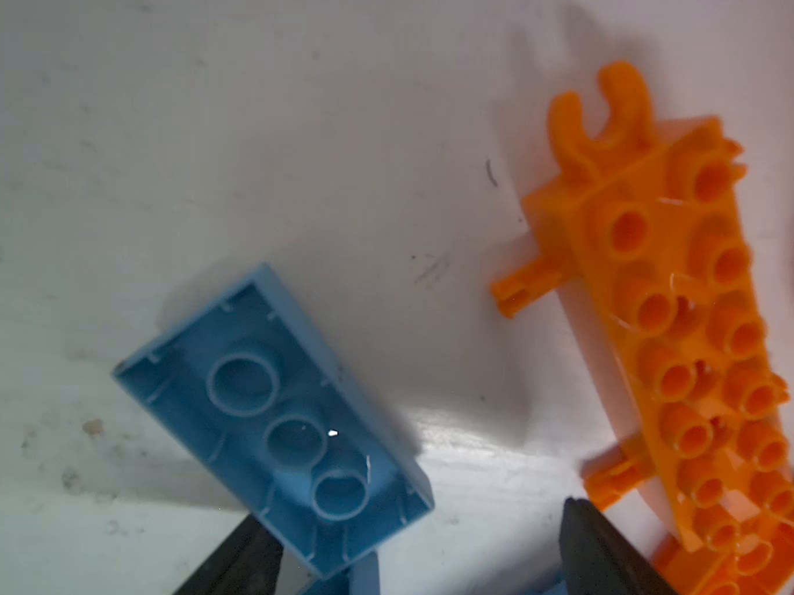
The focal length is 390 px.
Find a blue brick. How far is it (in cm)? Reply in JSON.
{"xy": [240, 380], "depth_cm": 7.7}
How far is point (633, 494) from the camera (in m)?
0.119
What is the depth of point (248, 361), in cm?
7.7
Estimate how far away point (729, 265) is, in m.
0.076
